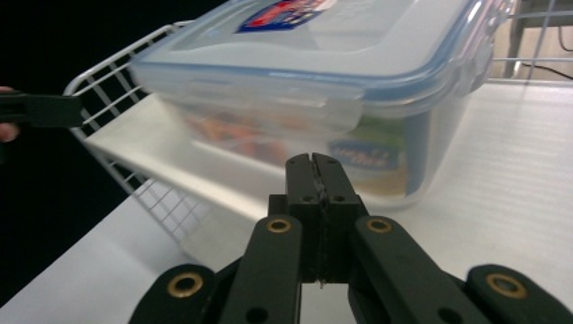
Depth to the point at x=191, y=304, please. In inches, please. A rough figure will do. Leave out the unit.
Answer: 2
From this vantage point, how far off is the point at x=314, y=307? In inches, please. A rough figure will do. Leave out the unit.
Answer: 12
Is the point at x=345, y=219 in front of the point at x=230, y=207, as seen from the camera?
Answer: yes
